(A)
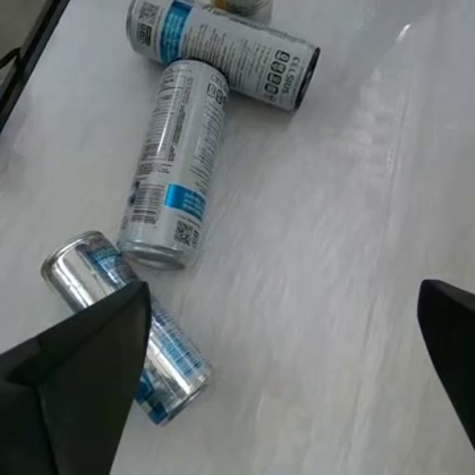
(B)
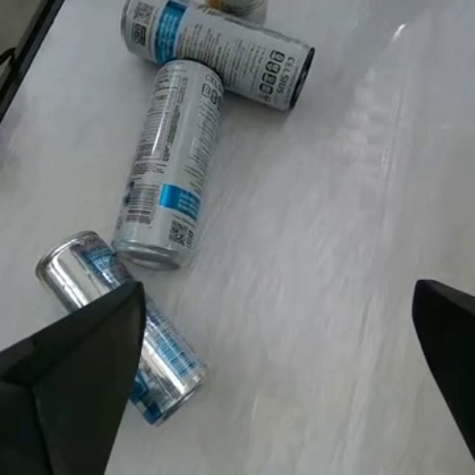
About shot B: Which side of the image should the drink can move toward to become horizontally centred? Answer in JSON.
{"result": "right"}
